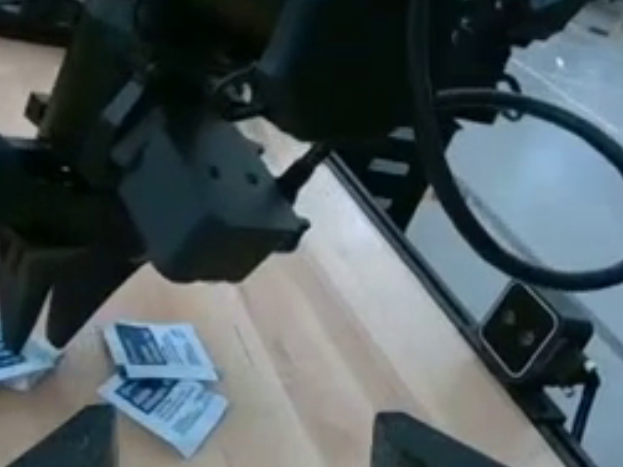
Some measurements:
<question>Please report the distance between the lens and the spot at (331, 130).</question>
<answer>About 0.242 meters.</answer>
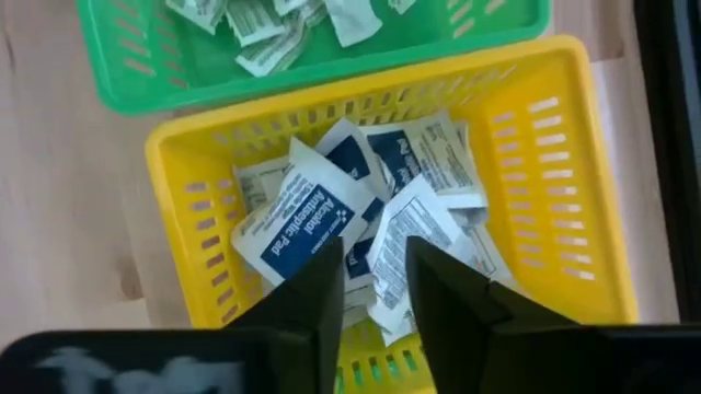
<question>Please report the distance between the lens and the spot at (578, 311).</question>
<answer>About 0.141 meters.</answer>
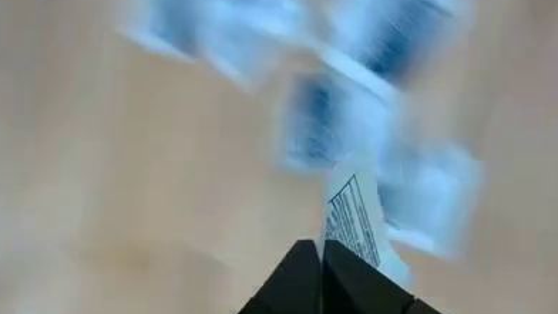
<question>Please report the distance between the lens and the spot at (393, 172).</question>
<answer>About 0.190 meters.</answer>
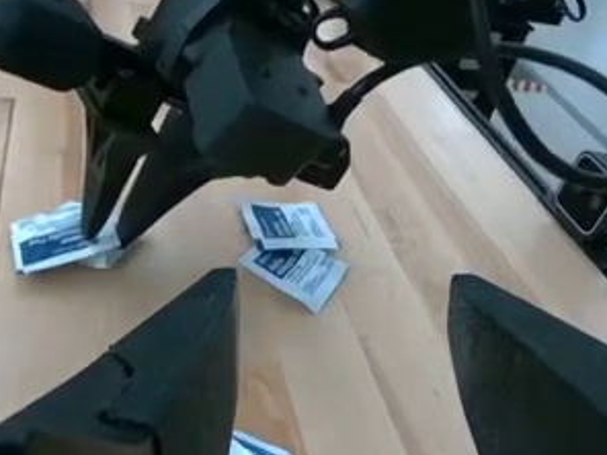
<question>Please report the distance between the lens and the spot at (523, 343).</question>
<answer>About 0.081 meters.</answer>
